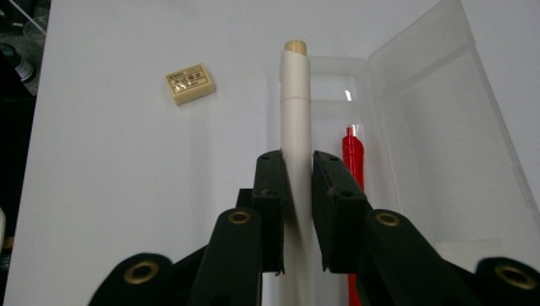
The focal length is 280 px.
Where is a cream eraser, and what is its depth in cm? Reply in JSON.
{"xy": [190, 82], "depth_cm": 21.2}
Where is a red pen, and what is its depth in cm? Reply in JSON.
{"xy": [352, 144], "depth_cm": 20.6}
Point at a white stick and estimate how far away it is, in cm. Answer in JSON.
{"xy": [297, 278], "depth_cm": 8.4}
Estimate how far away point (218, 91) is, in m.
0.227
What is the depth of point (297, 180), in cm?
8.9
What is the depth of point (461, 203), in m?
0.145
